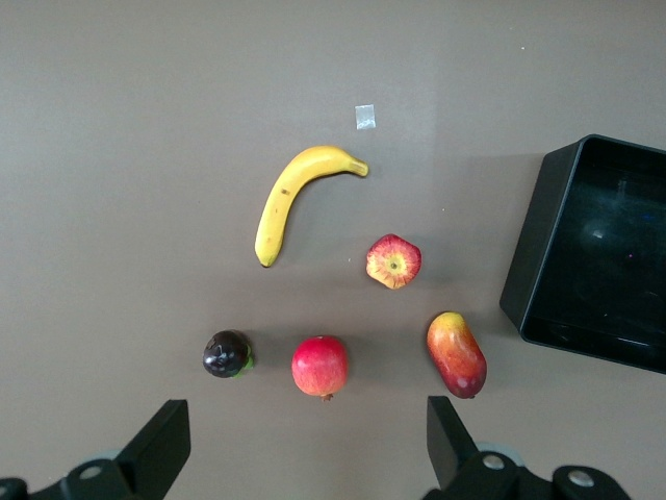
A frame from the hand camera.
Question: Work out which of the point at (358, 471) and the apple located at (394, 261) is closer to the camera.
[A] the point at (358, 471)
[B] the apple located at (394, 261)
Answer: [B]

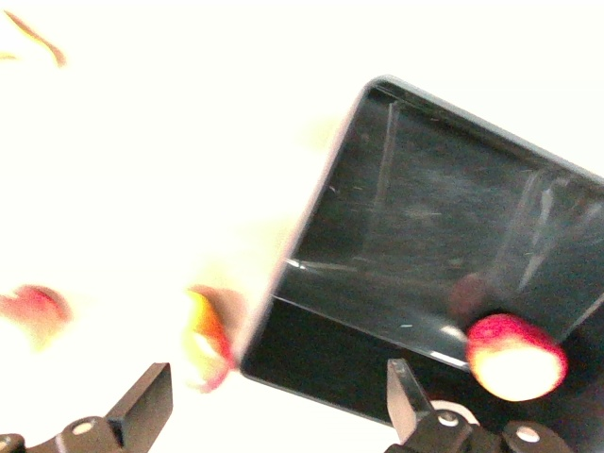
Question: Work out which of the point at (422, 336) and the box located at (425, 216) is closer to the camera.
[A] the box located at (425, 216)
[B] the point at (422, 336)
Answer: [A]

